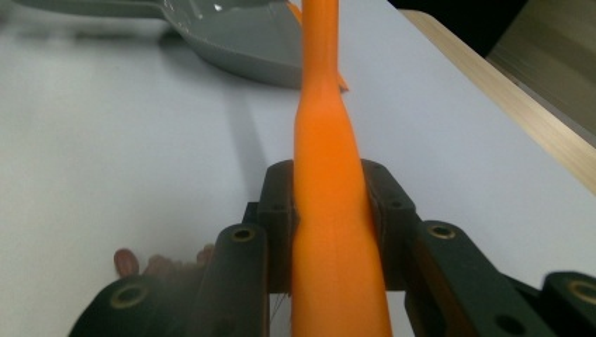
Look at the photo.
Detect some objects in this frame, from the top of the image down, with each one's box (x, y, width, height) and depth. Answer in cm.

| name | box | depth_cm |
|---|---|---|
| gray dustpan | [15, 0, 287, 87] | 30.1 |
| brown nut | [114, 249, 25, 29] | 13.7 |
| brown nut | [143, 254, 34, 27] | 13.9 |

